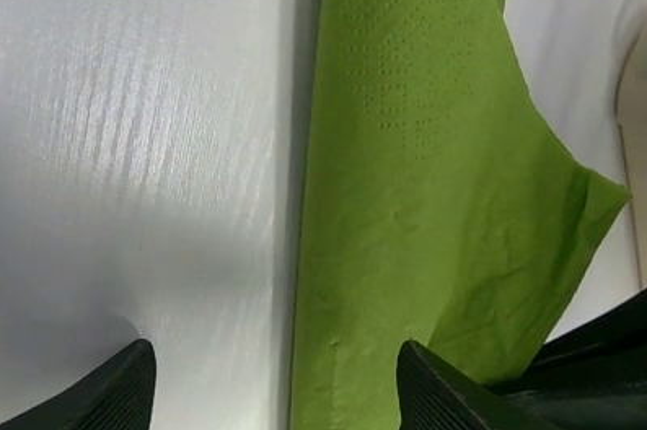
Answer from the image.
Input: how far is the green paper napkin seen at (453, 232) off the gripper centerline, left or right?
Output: Right: 5.0 centimetres.
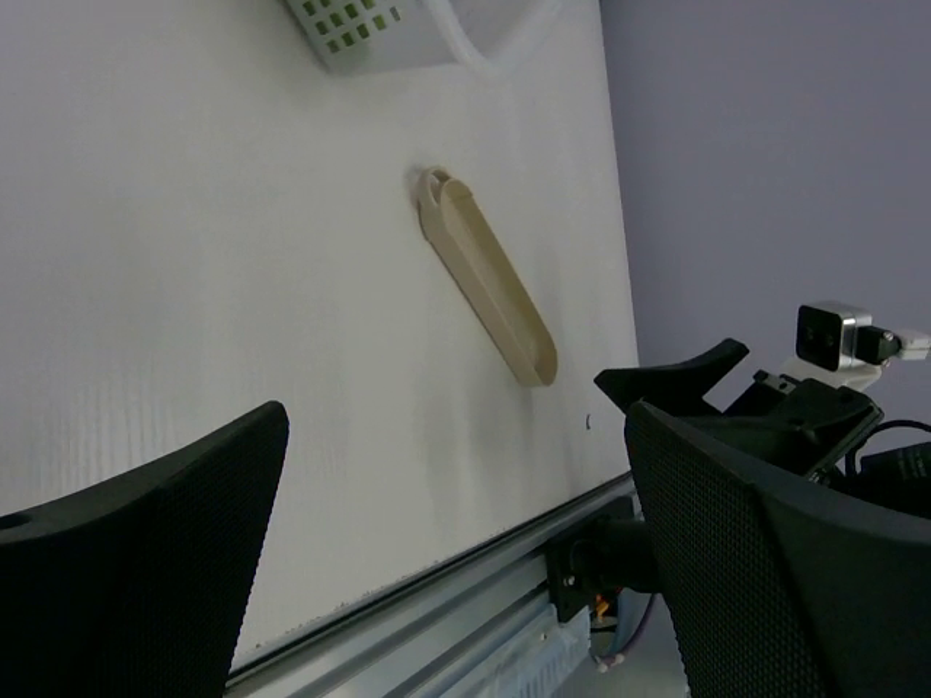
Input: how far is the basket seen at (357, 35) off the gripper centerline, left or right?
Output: Left: 5.1 centimetres.
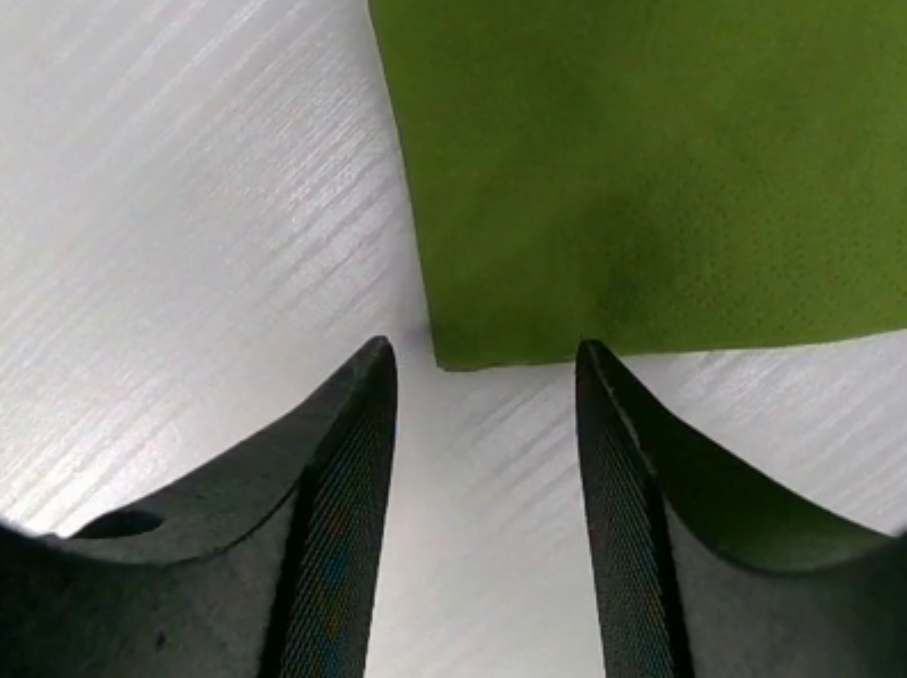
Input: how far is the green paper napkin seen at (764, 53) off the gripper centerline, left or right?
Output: Right: 4.3 centimetres.
